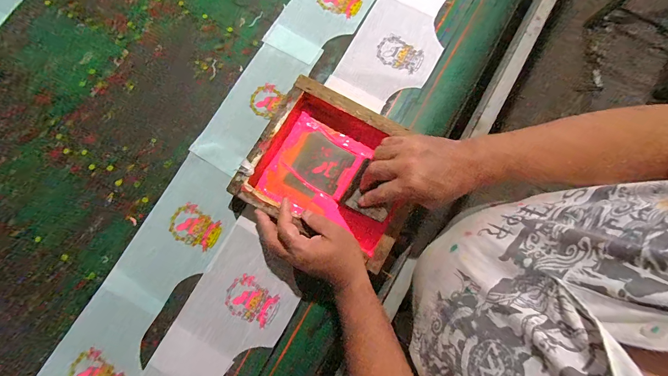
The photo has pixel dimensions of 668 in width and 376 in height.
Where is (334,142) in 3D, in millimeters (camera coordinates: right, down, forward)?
(0, -78, 529)

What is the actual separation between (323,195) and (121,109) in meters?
0.388

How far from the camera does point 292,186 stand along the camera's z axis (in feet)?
1.687

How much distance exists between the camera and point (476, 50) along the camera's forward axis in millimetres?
568

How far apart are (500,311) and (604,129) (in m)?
0.258

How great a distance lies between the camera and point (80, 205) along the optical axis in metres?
0.499

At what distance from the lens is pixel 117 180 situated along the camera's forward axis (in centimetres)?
51.3

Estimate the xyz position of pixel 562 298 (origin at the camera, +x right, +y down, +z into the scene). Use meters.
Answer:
(0.188, 0.091, 0.256)

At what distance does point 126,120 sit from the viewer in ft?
1.755

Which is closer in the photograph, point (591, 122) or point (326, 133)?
point (591, 122)

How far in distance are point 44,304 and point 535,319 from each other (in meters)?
0.670

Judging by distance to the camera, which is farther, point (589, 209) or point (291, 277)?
point (291, 277)

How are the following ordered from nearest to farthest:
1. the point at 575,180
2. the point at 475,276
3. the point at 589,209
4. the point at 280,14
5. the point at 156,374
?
the point at 589,209
the point at 475,276
the point at 575,180
the point at 156,374
the point at 280,14

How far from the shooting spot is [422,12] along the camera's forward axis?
1.870ft

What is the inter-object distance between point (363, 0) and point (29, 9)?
2.068ft

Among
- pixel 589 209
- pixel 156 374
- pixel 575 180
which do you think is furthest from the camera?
pixel 156 374

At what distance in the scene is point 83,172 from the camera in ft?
1.684

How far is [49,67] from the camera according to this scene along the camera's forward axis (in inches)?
21.86

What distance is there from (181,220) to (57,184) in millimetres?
217

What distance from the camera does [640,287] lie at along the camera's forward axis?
21.9cm

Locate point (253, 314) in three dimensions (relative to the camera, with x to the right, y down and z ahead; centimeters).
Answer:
(-12.5, 19.6, 47.7)

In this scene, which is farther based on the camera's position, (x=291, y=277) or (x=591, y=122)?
(x=291, y=277)

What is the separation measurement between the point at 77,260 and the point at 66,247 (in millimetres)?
27
